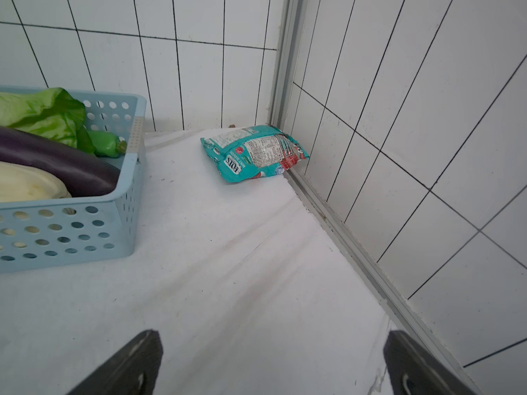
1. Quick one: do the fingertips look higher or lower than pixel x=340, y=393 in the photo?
Higher.
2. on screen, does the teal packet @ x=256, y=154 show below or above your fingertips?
Above.
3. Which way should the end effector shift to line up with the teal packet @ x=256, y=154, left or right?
Left.
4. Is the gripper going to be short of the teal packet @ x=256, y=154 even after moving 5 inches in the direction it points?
Yes.
